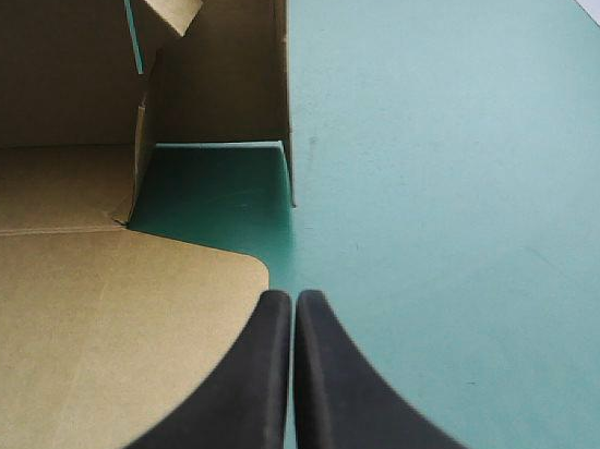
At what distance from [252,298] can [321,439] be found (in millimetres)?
258

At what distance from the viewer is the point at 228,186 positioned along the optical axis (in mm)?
400

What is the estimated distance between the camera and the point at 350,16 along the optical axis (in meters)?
0.62

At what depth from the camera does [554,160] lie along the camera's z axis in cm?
42.8

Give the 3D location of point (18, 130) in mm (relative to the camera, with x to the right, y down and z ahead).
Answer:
(-215, -72, 405)

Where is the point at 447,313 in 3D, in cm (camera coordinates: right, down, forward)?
(8.6, 5.1, 32.2)

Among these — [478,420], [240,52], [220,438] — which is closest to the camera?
[220,438]

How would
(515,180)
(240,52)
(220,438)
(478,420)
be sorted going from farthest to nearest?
1. (515,180)
2. (240,52)
3. (478,420)
4. (220,438)

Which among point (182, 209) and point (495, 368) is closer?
point (495, 368)

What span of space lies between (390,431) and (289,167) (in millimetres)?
316

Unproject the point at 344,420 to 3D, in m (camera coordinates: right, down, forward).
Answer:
(0.006, 0.026, 0.073)

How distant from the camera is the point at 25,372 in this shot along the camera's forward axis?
0.951 ft

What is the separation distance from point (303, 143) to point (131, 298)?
0.19 metres

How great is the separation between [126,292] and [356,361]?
26.3cm

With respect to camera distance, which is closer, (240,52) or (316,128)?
(240,52)

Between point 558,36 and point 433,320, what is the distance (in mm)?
424

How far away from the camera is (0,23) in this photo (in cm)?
32.8

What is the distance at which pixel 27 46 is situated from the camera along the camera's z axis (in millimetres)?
343

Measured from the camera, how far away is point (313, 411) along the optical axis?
7.8 cm

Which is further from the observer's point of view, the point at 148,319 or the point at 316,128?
the point at 316,128

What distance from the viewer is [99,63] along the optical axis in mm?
356

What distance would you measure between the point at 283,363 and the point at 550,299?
28.4 cm

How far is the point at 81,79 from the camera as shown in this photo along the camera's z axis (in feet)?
1.20
